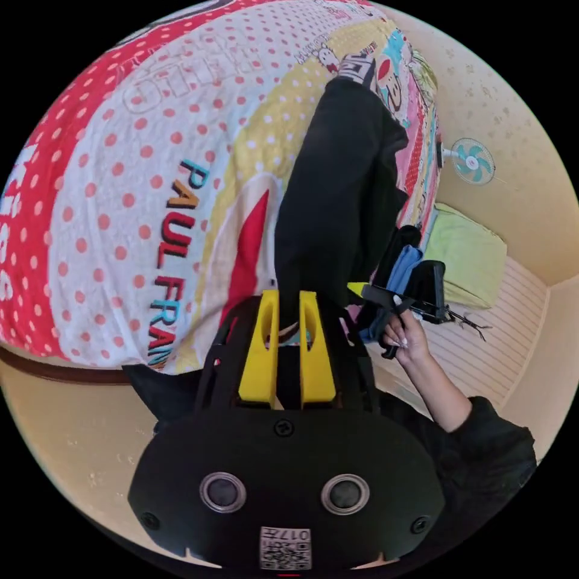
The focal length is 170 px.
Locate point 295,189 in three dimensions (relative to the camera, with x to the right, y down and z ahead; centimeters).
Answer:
(0.3, -8.9, 12.6)

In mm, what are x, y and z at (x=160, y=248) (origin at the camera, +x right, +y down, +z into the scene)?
(-84, -30, 86)

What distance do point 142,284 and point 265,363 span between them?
9.4cm

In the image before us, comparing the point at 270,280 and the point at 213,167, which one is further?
the point at 270,280

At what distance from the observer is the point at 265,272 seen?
0.513 feet

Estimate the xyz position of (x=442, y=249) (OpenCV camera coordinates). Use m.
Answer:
(1.731, -0.531, 1.468)

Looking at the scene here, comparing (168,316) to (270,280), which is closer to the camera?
(168,316)

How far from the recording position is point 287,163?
12.2cm

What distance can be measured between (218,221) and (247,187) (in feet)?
0.11

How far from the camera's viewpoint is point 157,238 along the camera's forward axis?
8.2 cm

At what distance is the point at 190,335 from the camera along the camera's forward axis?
12.7cm

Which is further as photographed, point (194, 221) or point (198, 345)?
point (198, 345)

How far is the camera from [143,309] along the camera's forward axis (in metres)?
0.09

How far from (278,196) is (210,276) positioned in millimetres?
89

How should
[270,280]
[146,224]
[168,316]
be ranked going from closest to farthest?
[146,224] < [168,316] < [270,280]

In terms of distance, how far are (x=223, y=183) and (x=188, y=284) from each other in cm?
7.6

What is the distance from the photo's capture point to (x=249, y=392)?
0.204 feet

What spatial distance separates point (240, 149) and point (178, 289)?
11.0cm

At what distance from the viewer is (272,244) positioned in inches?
5.89

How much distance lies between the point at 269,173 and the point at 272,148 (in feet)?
0.08

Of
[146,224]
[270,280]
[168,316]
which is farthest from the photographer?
[270,280]

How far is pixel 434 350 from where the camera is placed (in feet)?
5.79

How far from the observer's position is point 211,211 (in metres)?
0.10
